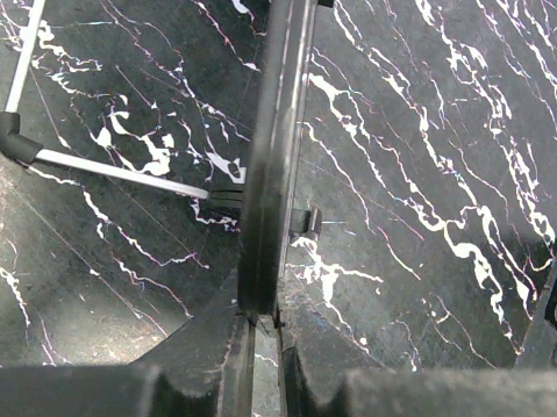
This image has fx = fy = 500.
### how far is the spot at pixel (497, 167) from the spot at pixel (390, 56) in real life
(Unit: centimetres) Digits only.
15

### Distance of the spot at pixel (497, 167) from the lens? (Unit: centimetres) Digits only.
45

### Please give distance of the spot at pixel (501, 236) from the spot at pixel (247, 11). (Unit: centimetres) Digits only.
28

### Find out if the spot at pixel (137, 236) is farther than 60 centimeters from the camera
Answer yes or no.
no

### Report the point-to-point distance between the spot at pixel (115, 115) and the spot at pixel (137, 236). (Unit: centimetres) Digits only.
6

